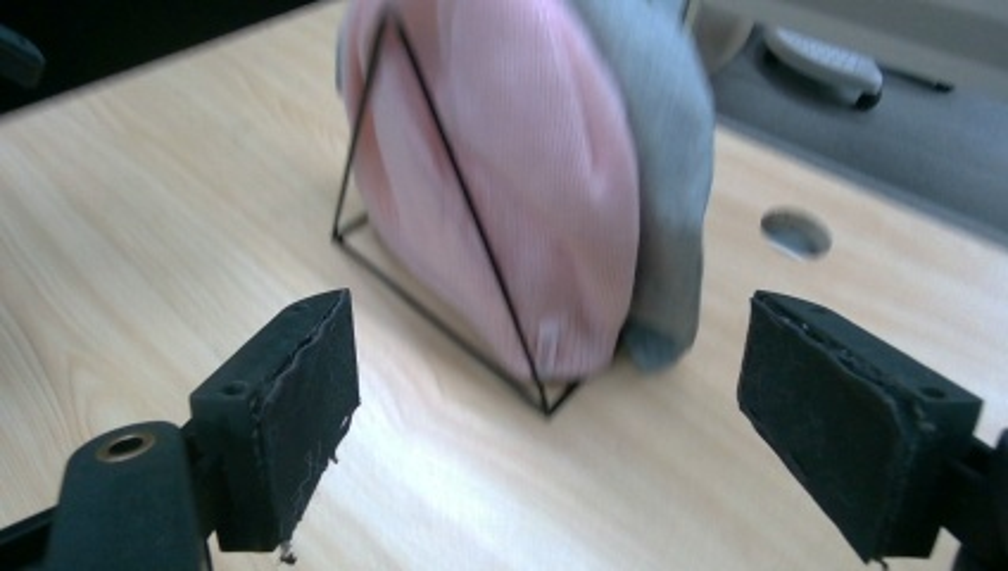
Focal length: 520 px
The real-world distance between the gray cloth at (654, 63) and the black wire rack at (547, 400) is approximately 7 inches.
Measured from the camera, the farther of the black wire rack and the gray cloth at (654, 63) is the black wire rack.
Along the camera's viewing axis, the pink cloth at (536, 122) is 7 inches out.
